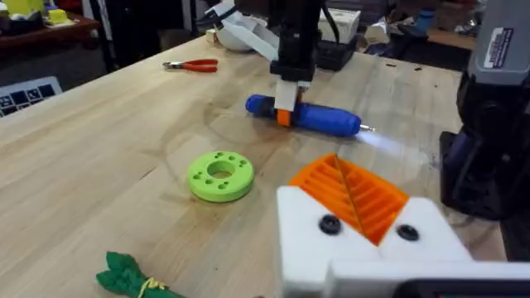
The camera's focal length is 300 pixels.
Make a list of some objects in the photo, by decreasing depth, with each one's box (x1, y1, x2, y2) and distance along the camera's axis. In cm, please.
- yellow object: [48, 9, 70, 24]; 137.9 cm
- yellow object: [205, 29, 218, 44]; 91.4 cm
- red handled pliers: [163, 59, 219, 73]; 75.2 cm
- white cardboard box: [319, 8, 361, 44]; 74.9 cm
- lime green ring: [188, 151, 254, 203]; 38.7 cm
- yellow object: [137, 277, 166, 298]; 27.3 cm

